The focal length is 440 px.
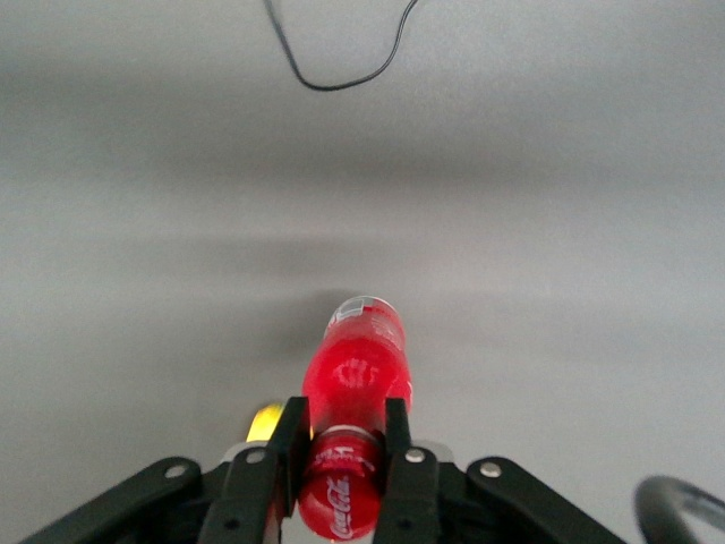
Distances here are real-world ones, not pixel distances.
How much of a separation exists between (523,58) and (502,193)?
111 millimetres

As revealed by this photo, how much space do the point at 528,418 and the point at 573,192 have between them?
21.7cm

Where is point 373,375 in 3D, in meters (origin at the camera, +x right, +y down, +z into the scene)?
(0.002, 0.041, 0.174)

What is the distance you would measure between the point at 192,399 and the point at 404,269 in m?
0.24

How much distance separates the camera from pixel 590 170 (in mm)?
374

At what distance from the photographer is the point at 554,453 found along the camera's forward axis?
0.43 meters

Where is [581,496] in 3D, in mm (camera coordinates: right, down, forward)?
(216, 226, 436)

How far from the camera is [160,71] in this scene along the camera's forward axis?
0.37 metres

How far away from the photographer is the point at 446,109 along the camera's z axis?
14.46 inches

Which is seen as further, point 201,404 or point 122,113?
point 201,404

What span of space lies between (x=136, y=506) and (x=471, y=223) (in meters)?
0.34

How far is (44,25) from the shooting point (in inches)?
14.24

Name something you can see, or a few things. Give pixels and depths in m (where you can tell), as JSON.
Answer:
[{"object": "coke bottle", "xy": [357, 422], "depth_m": 0.144}, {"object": "black cable", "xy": [331, 87]}]

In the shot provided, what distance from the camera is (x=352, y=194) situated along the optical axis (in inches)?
15.06

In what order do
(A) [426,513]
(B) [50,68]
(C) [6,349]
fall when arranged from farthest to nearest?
(C) [6,349] → (B) [50,68] → (A) [426,513]

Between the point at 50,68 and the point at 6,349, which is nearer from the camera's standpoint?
the point at 50,68

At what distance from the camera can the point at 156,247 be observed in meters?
0.40

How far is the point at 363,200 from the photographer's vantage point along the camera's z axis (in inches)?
15.09
